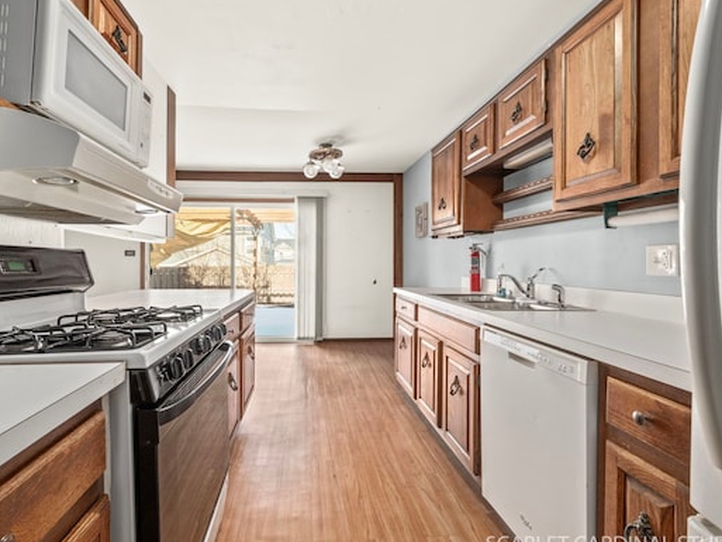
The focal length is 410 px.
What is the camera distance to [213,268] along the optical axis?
5370mm

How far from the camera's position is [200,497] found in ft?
4.09

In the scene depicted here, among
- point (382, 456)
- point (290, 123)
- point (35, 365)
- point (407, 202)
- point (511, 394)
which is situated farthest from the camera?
point (407, 202)

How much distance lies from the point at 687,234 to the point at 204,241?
17.8 feet

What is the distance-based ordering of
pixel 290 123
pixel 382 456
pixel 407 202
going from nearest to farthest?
1. pixel 382 456
2. pixel 290 123
3. pixel 407 202

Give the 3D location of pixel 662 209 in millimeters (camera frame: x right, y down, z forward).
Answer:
(1108, -233, 1617)

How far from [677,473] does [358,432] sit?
1.88 meters

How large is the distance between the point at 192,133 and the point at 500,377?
3.25m

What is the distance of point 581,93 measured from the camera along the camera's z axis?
172 centimetres

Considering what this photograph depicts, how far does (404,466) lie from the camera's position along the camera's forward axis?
2204 millimetres

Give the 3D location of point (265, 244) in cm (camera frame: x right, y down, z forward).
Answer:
(-135, -38, 559)

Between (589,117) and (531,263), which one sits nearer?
(589,117)

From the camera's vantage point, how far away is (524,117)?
7.30ft

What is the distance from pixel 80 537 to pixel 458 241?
3.32 metres

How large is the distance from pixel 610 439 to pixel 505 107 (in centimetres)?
193

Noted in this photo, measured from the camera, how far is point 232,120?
323 centimetres

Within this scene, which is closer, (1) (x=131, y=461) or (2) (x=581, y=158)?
(1) (x=131, y=461)

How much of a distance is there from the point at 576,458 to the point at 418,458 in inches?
48.6

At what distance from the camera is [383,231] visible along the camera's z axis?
5.50 m

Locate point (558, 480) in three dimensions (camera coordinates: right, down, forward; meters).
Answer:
(0.58, 0.63, 1.30)

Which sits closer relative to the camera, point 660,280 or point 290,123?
point 660,280

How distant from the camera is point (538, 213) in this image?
2361 mm

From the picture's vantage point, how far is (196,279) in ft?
17.7
